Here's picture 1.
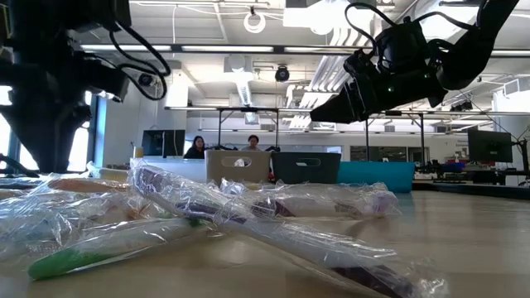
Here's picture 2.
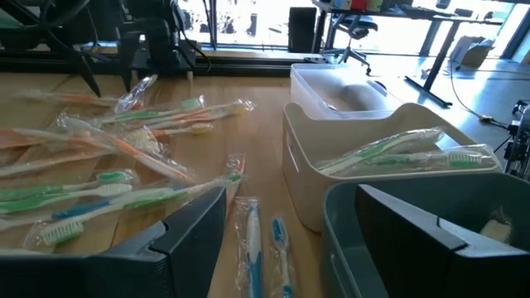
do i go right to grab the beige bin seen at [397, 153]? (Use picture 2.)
Yes
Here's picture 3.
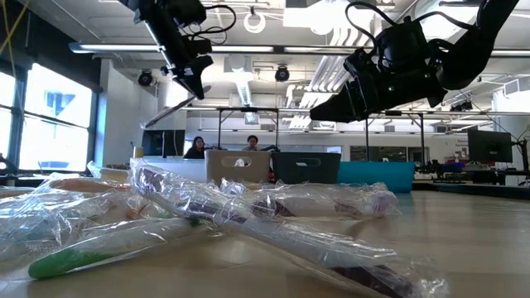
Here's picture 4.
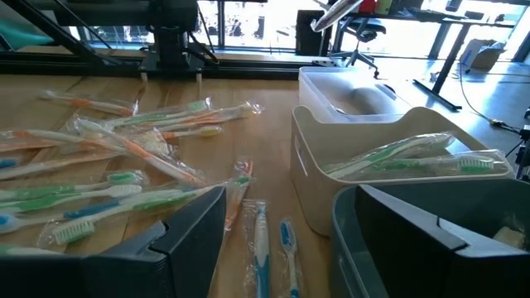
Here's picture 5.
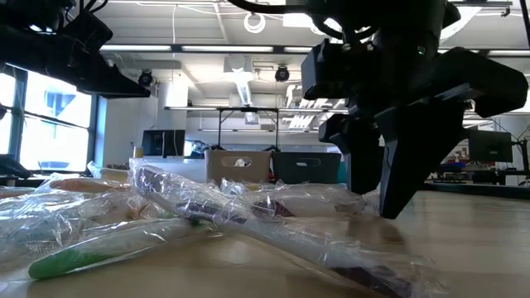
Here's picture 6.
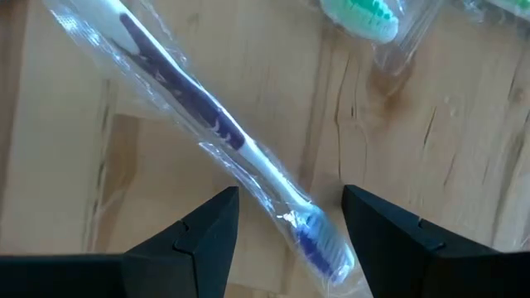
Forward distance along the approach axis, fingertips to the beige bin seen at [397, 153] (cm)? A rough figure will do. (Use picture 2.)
19
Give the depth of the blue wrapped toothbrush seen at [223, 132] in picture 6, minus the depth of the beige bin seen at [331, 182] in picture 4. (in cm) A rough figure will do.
-11
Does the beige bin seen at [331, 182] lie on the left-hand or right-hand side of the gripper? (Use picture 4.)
right
